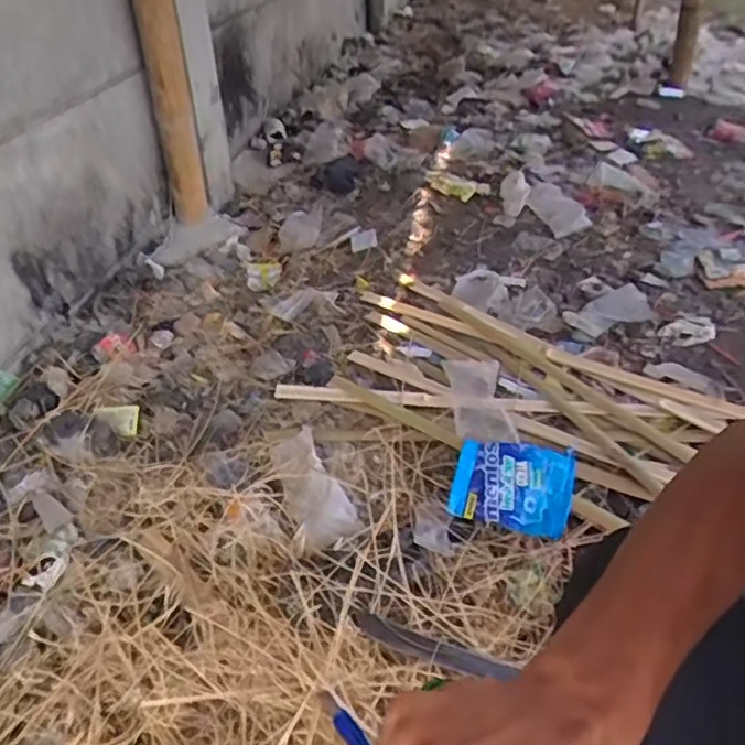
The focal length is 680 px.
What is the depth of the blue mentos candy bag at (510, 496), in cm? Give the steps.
Edges: (454, 474), (572, 500)
Real span ≈ 20.2 cm
Span in the image = √((572 − 454)² + (500 − 474)²) = 121 px
Distance from the camera = focal length × real span / span in the image = 680 × 20.2 / 121 = 113.5 cm
